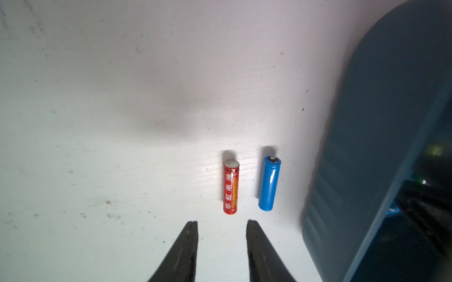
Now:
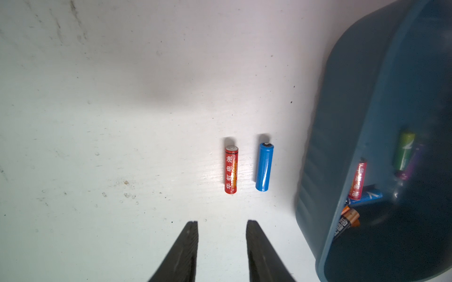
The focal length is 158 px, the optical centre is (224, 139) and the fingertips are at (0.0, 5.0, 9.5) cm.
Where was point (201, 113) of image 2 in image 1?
[194, 123]
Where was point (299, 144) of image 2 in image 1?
[309, 157]
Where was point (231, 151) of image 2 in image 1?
[230, 168]
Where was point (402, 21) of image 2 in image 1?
out of view
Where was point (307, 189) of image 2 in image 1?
[318, 210]
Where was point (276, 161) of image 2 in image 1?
[283, 175]
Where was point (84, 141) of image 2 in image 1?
[53, 157]
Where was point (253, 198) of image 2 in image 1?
[255, 215]
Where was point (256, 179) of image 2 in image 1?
[260, 197]
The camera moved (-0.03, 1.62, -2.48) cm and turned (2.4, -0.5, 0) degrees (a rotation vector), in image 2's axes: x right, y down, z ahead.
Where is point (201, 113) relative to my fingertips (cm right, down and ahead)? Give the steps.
Same point in image 1: (194, 123)
Lens distortion: small
Without the rotation = (194, 123) rotated by (-2.4, 0.5, 0) degrees = (196, 130)
Parallax in y = 130 - 113 = 17 px
Pixels from centre = 130 - 139 = -9 px
Depth = (focal length × move down - pixels from centre × move ahead) / parallax = (158 × 1.62 - (-9) × (-2.48)) / 17 = (255.96 - 22.32) / 17 = 233.64 / 17 = 13.7 cm
Right of the camera ≈ -2.0 cm
Down from the camera ≈ -2.1 cm
Offset = (right, down, depth) - fingertips = (-2.0, -2.1, 13.7) - (0.0, 5.0, 9.5) = (-2.0, -7.1, 4.2) cm
Would closing now pinch that exact spot? no
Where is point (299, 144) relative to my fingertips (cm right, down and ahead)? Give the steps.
Same point in image 1: (309, 157)
Lens distortion: small
Without the rotation = (309, 157) rotated by (-2.4, 0.5, 0) degrees = (311, 164)
Parallax in y = 164 - 144 = 20 px
Pixels from centre = 164 - 139 = 25 px
Depth = (focal length × move down - pixels from centre × move ahead) / parallax = (158 × 1.62 - 25 × (-2.48)) / 20 = (255.96 - (-62)) / 20 = 317.96 / 20 = 15.9 cm
Right of the camera = (x - centre x) × depth / focal length = (299 - 224) × 15.9 / 158 = 7.5 cm
Down from the camera = (y - centre y) × depth / focal length = (144 - 139) × 15.9 / 158 = 0.5 cm
Offset = (right, down, depth) - fingertips = (7.5, 0.5, 15.9) - (0.0, 5.0, 9.5) = (7.5, -4.5, 6.4) cm
Would closing now pinch that exact spot? no
